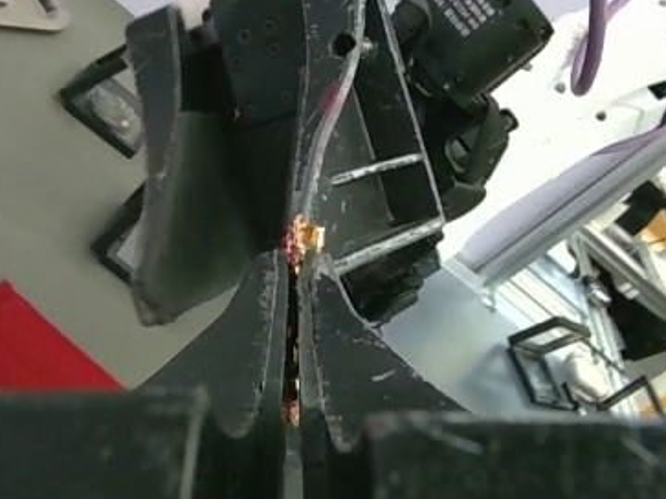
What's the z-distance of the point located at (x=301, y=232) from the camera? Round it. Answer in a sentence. In this image, the depth of the point located at (x=301, y=232) is roughly 17 centimeters.
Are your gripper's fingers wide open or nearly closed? Nearly closed
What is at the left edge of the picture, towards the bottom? It is a flat, bright red surface, only partly in view.
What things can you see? Black gripper fingers, a small shiny gold and red item, black robot parts, a red surface, black-framed objects, a purple cable
